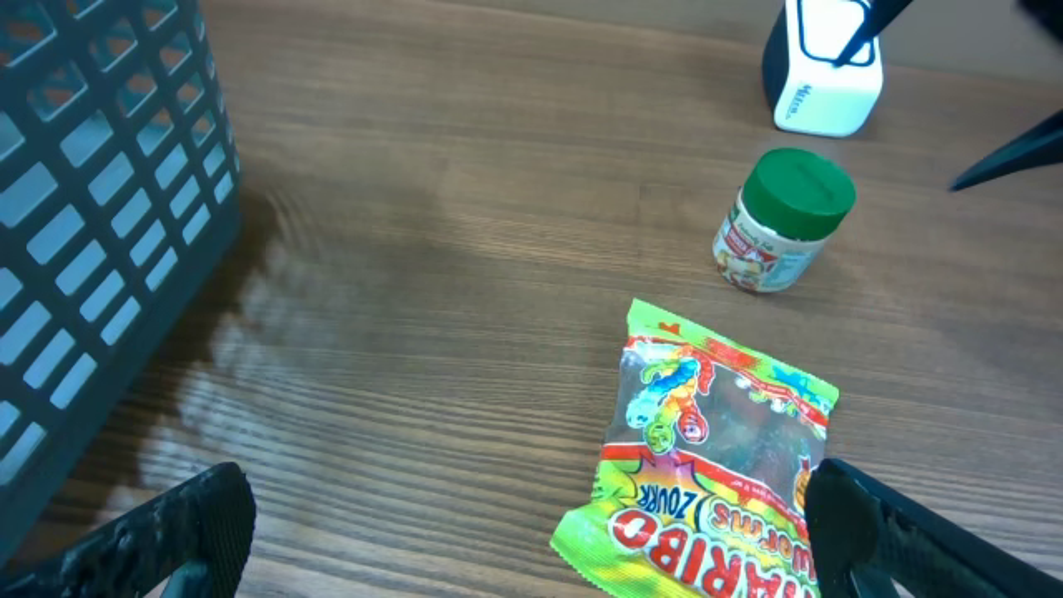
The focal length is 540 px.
### how long the jar @ (x=794, y=200) in real life
In cm, please. Roughly is fine.
10cm

### Tell me how wide the jar @ (x=794, y=200) is. In cm, please. Roughly is fine.
7cm

### What's the straight distance from the grey basket @ (x=120, y=163) over to the jar @ (x=794, y=200)? In cm, please. Roughly is fine.
37cm

### closest to cam between the jar @ (x=794, y=200) and the grey basket @ (x=120, y=163)?
the grey basket

